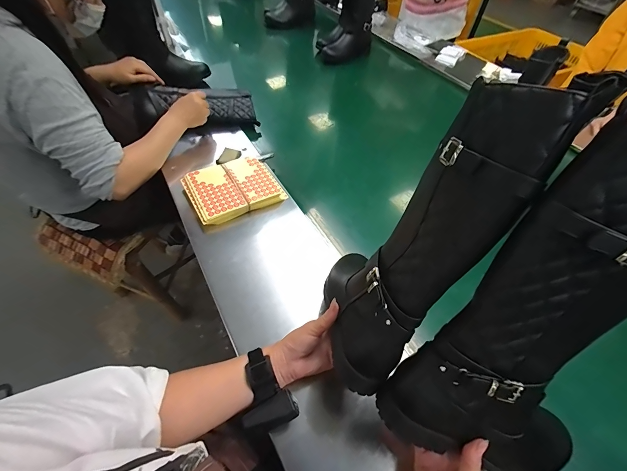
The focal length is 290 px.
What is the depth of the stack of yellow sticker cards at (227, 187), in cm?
69.9
